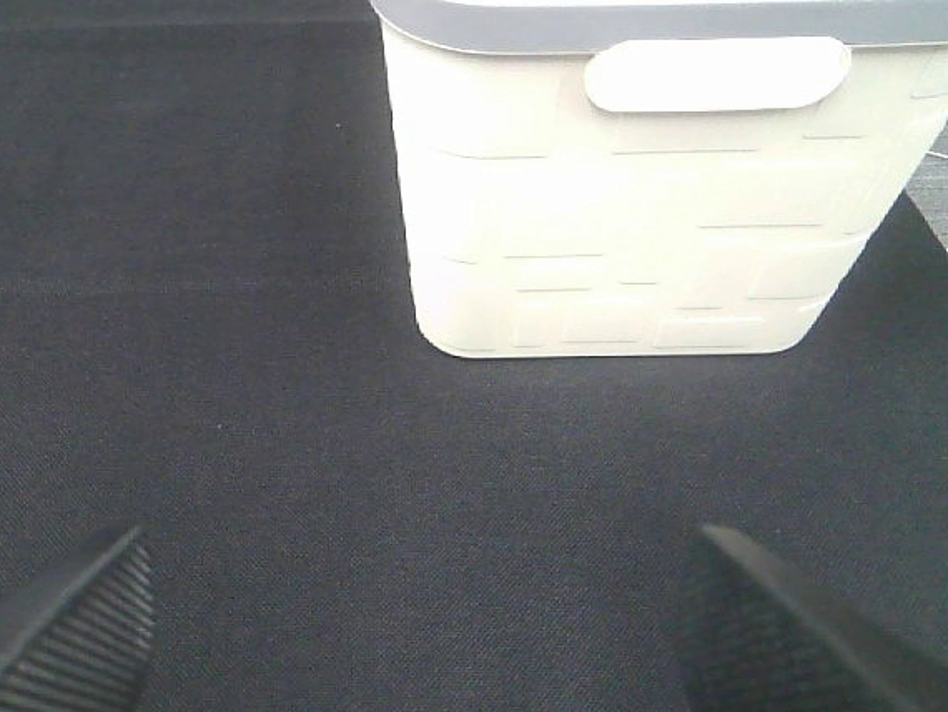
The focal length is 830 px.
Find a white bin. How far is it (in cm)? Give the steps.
Location: (632, 200)
Edge pixels: (399, 179), (908, 179)
Size in pixels = 908 − 399 = 509 px
Real size ≈ 21.2 cm
Distance = focal length × real size ÷ size in pixels = 830 × 21.2 ÷ 509 = 34.6 cm
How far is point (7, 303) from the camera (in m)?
0.484
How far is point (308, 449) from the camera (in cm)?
42.5
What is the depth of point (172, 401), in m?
0.442
